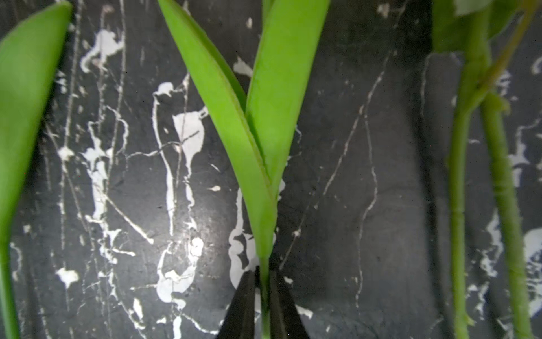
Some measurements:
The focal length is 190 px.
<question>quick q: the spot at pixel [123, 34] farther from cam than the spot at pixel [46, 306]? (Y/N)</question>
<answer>N</answer>
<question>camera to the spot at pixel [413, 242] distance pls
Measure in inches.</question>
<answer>3.3 in</answer>
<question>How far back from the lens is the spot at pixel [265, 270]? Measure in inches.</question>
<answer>3.2 in</answer>
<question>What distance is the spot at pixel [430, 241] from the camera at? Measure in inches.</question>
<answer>3.3 in</answer>
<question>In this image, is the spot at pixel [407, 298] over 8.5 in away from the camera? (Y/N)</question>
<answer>N</answer>
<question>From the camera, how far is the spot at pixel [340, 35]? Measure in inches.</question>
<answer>2.8 in</answer>
